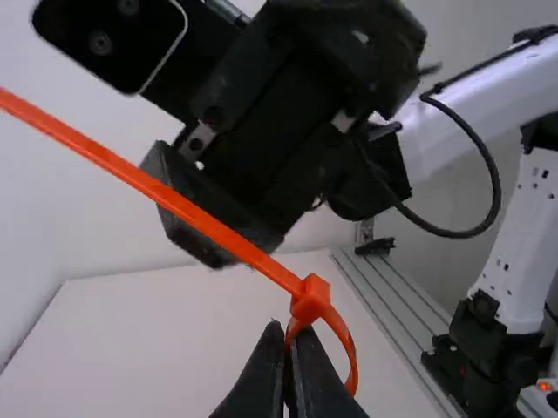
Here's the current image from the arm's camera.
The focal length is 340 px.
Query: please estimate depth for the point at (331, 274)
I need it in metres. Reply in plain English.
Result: Measured from the camera, the point at (331, 274) is 0.838 metres away.
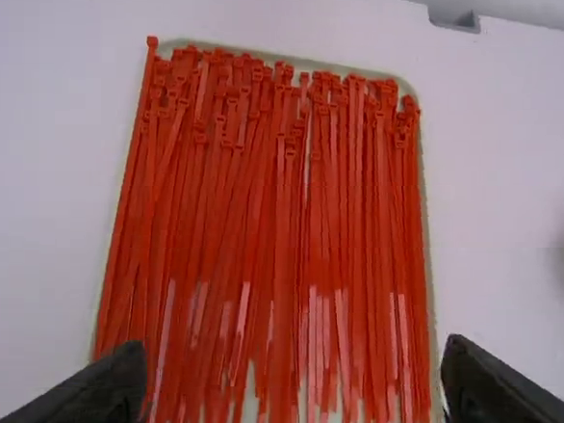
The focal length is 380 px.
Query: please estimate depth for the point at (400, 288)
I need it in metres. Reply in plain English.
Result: Measured from the camera, the point at (400, 288) is 0.311 metres away.
